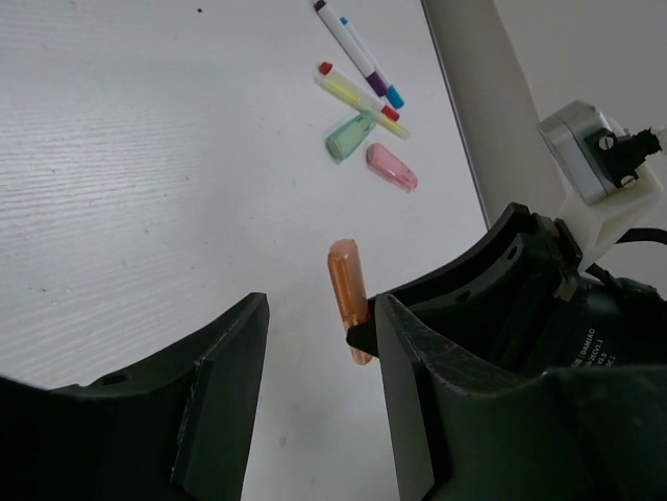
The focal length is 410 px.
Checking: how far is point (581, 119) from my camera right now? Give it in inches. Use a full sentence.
Point (581, 119) lies at roughly 6.7 in from the camera.

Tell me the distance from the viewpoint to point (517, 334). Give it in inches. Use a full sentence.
Along the camera's viewing axis, point (517, 334) is 7.7 in out.

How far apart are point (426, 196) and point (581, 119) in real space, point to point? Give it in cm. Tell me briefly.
Straight-line distance, point (426, 196) to point (581, 119): 35.6 cm.

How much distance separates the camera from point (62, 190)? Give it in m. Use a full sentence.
From where the picture was taken, point (62, 190) is about 0.232 m away.

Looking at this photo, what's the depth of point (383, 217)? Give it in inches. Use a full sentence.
In this image, the depth of point (383, 217) is roughly 17.7 in.

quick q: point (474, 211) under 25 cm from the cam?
No

